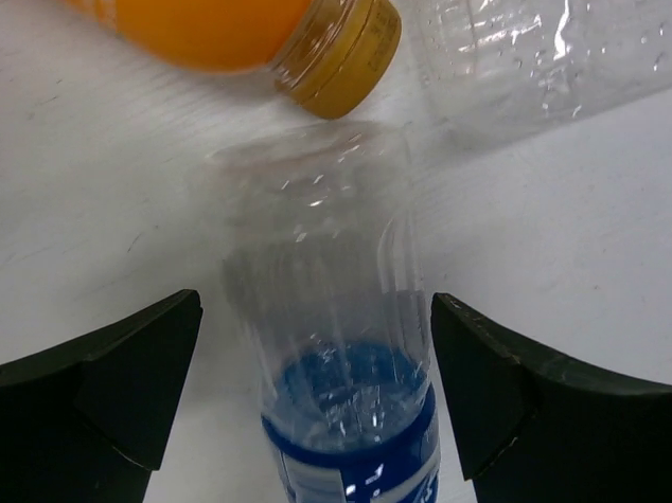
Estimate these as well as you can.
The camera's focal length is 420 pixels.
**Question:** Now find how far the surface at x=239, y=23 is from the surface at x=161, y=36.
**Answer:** They're about 1.9 cm apart.

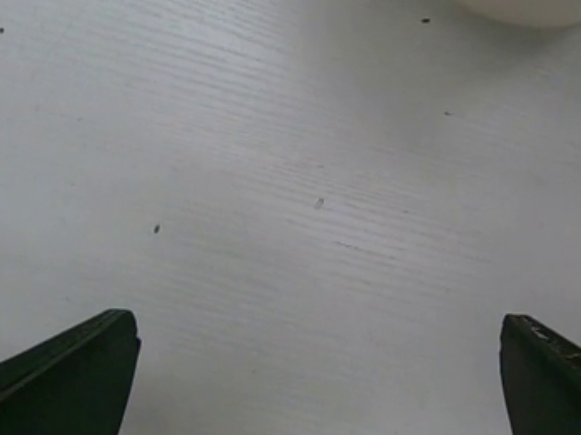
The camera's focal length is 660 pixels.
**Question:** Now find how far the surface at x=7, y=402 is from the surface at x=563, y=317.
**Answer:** They're about 29.1 cm apart.

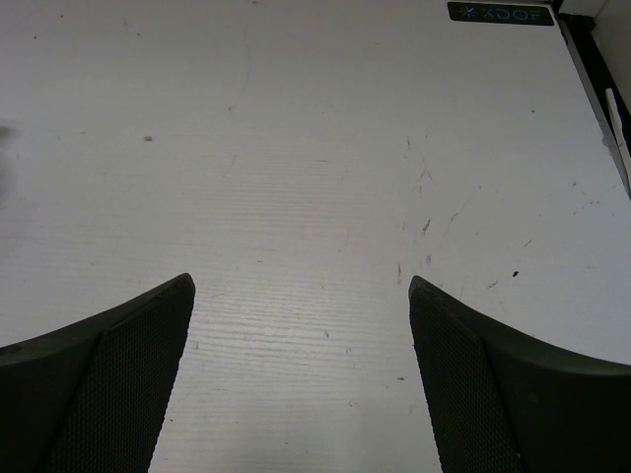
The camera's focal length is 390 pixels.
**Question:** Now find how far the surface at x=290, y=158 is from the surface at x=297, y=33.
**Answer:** They're about 16.0 cm apart.

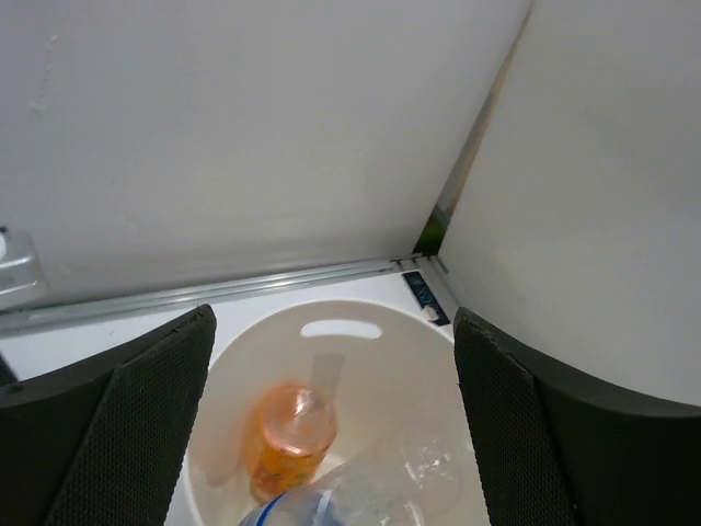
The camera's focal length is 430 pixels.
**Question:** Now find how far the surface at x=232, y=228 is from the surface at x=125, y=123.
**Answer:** They're about 20.0 cm apart.

